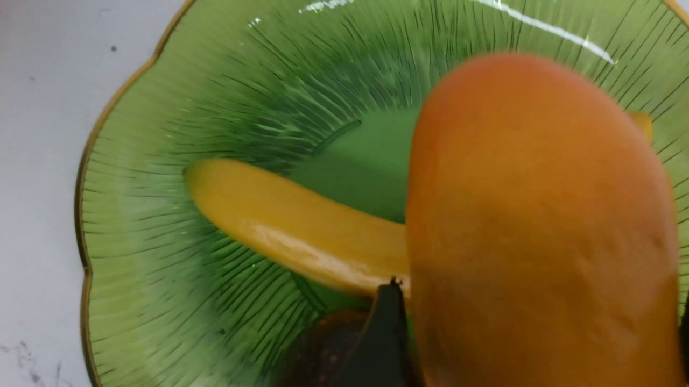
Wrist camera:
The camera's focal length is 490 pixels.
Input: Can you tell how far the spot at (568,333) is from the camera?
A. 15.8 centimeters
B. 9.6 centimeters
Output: B
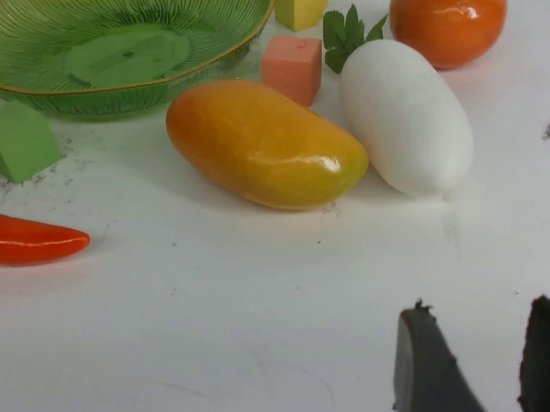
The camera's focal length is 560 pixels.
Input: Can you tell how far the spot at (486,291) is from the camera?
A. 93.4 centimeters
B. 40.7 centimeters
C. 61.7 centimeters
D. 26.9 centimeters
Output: D
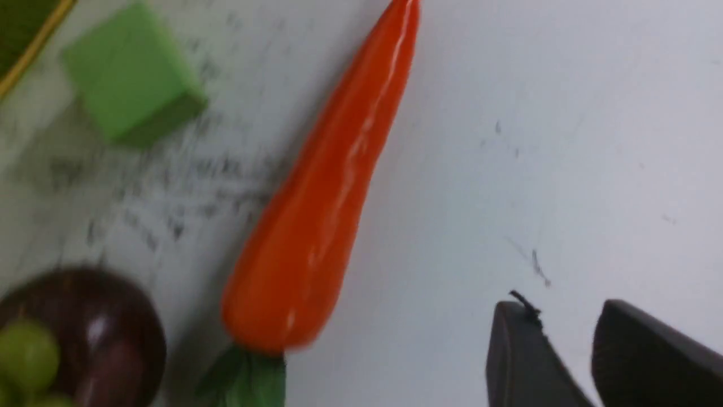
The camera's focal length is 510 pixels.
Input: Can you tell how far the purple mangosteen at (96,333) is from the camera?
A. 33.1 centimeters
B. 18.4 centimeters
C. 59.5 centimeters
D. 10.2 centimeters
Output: B
